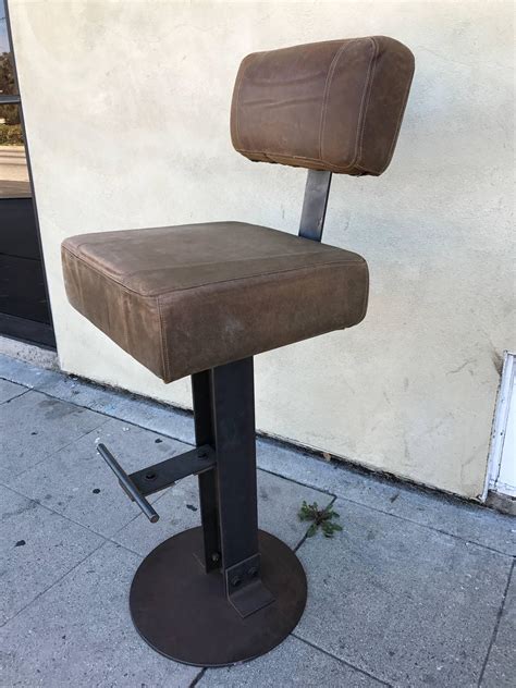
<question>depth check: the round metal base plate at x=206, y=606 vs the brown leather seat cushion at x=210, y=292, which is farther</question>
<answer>round metal base plate</answer>
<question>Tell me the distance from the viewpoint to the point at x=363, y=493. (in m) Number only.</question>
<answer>2.387</answer>
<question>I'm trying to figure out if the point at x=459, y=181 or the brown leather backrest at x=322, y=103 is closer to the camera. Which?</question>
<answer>brown leather backrest at x=322, y=103</answer>
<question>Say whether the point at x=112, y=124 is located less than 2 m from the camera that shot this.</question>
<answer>No</answer>
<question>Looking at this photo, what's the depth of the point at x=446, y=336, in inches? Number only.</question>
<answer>86.4</answer>
